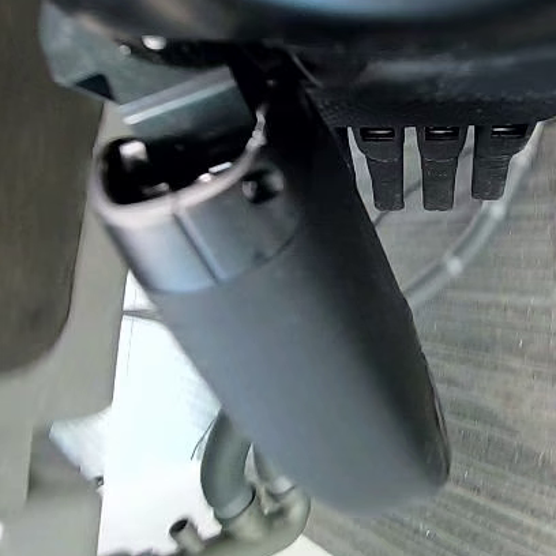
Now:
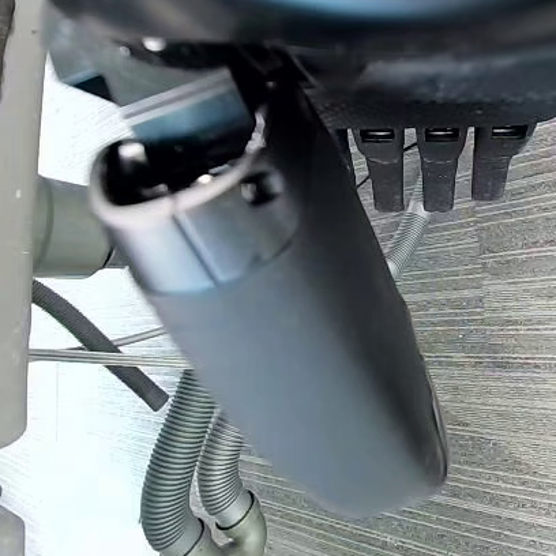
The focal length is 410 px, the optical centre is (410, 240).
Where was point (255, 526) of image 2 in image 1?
[300, 499]
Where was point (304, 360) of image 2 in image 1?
on the gripper
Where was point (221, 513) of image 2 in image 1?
[272, 480]
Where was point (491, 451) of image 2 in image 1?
[538, 464]
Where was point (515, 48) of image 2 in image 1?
on the gripper
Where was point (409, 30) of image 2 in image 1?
on the gripper
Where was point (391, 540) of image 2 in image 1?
[424, 528]
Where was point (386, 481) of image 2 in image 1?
on the gripper
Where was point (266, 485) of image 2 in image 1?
hidden
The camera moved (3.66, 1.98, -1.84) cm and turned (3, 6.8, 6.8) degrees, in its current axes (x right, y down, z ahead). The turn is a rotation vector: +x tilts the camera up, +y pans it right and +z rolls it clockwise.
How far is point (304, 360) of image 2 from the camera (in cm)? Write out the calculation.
Match in image 1: it moves with the camera, so can't triangulate
Estimated depth ≈ 5.6 cm
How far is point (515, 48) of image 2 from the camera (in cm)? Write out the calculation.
Match in image 1: it moves with the camera, so can't triangulate
Estimated depth ≈ 4.8 cm
